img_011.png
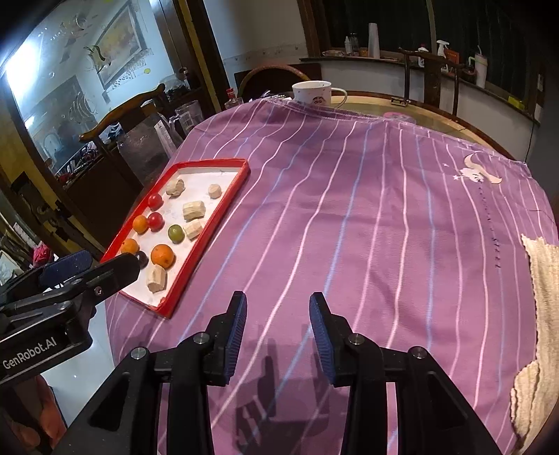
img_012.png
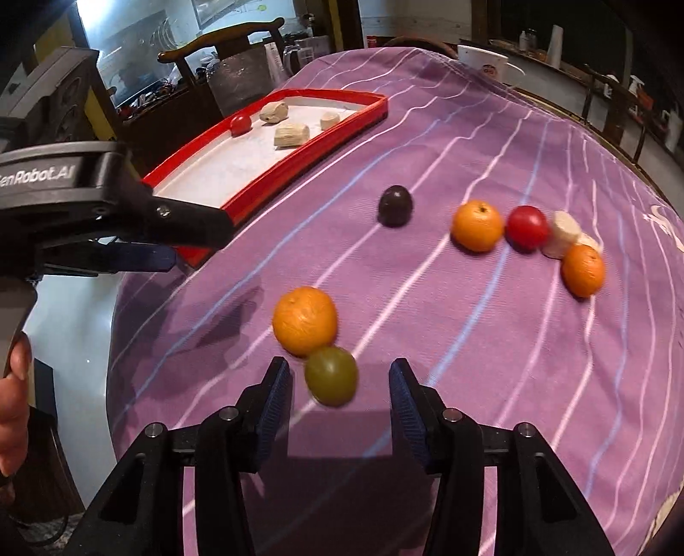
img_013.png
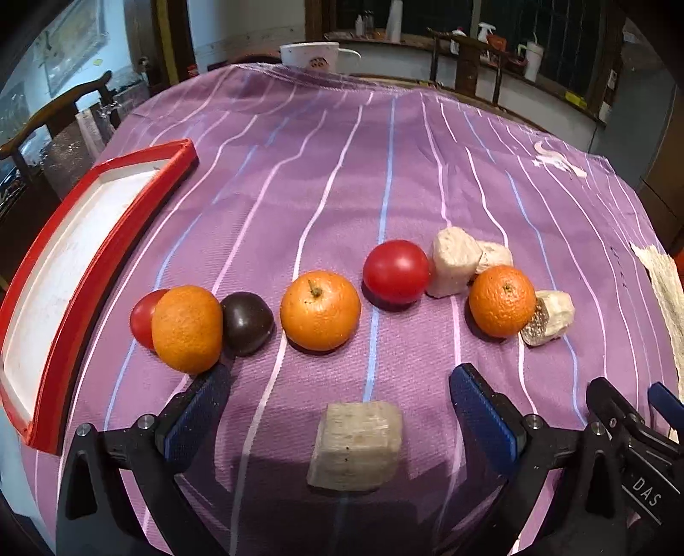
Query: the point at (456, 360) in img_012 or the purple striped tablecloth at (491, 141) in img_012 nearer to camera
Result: the point at (456, 360) in img_012
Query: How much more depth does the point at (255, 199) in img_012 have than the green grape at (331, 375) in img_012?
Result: The gap is 75 millimeters.
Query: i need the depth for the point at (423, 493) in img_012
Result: I'd say 91 millimeters.
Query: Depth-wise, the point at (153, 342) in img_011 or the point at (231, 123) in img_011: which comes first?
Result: The closer one is the point at (153, 342) in img_011.
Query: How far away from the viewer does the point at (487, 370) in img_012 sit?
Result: Around 117 millimeters.
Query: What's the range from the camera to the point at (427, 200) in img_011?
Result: Roughly 270 millimeters from the viewpoint.
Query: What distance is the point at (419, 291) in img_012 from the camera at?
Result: 146 millimeters.
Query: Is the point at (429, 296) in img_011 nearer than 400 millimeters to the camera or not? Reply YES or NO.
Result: YES.
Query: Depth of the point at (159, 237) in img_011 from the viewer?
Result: 335 millimeters, roughly.
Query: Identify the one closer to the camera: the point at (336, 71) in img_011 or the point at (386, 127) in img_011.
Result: The point at (386, 127) in img_011 is closest.
